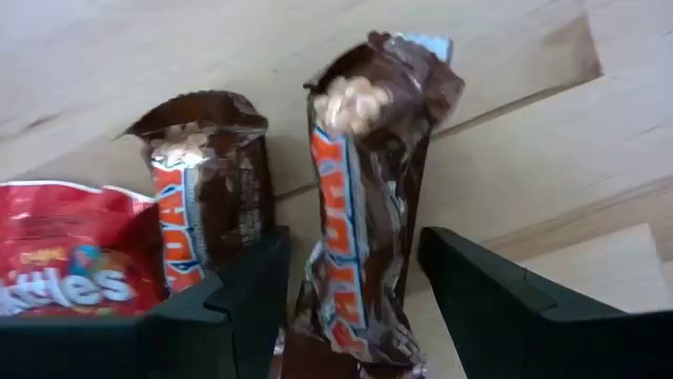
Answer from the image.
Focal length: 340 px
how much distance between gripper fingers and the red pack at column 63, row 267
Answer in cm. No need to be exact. I'd put it at 9 cm.
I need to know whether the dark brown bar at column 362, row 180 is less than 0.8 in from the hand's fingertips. No
